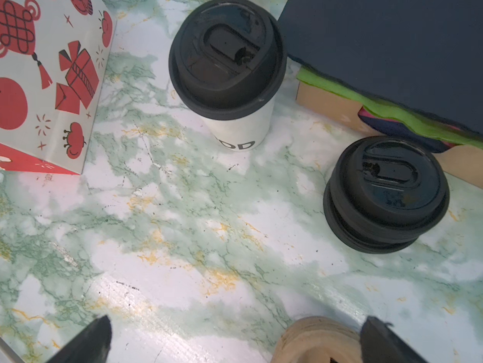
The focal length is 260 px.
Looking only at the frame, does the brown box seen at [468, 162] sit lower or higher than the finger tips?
higher
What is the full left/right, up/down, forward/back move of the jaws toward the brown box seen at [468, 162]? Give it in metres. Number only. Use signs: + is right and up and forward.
[0.206, 0.002, 0.144]
